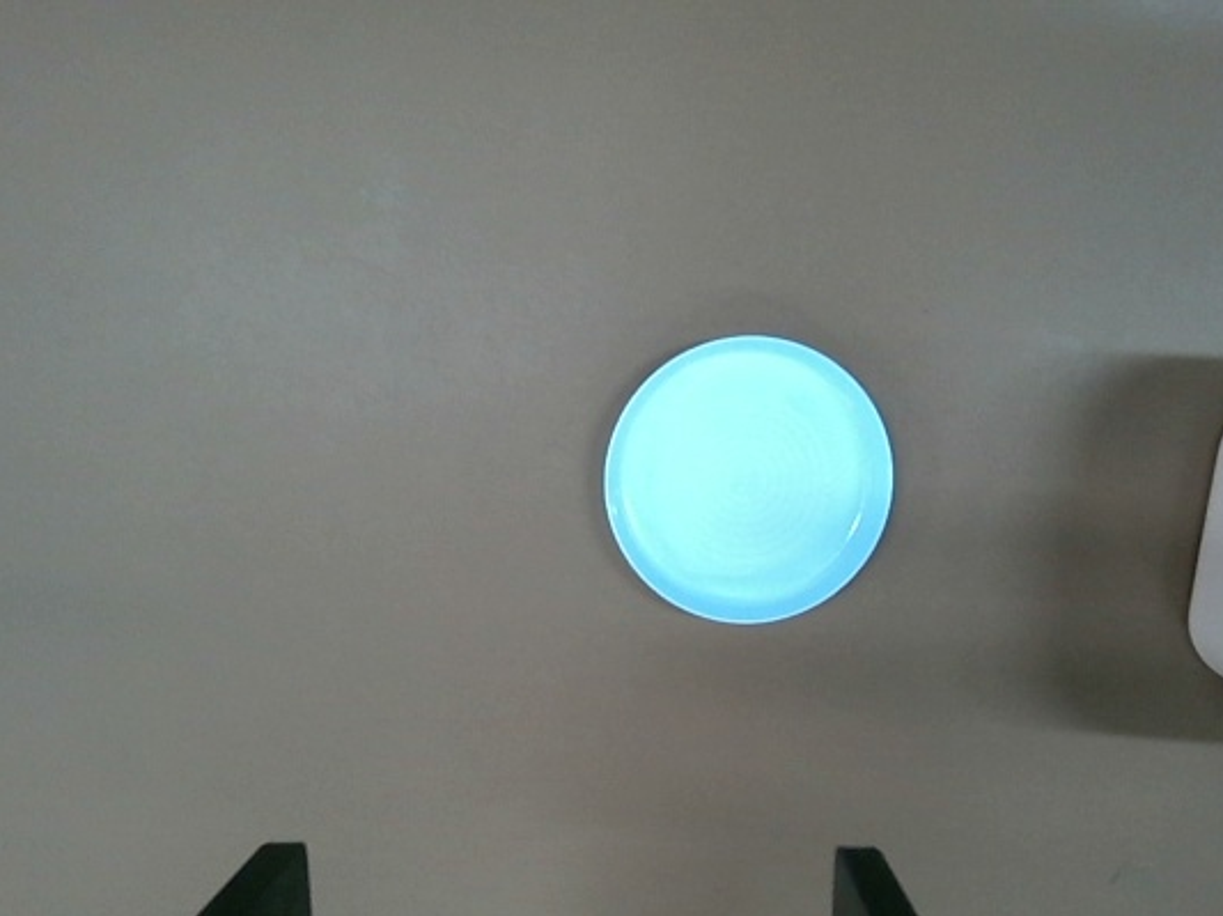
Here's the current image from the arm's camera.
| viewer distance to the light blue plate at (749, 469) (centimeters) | 58.9 |
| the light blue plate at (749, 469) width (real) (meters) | 0.185 |
